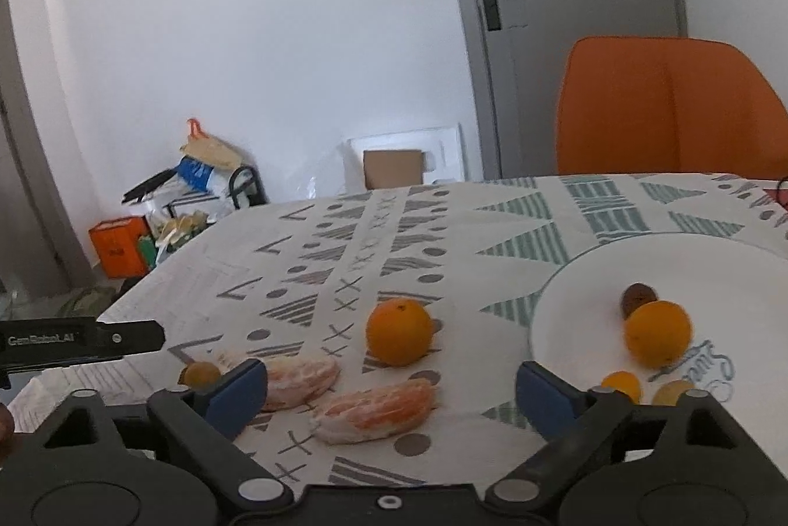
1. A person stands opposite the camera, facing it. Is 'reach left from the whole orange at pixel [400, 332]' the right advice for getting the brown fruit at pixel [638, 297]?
Yes
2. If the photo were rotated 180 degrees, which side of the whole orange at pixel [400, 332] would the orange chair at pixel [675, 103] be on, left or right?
Left
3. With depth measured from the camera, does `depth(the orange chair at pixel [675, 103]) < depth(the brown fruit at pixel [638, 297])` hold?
No
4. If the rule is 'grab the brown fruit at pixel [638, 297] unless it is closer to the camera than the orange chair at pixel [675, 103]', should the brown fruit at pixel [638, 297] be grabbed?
No
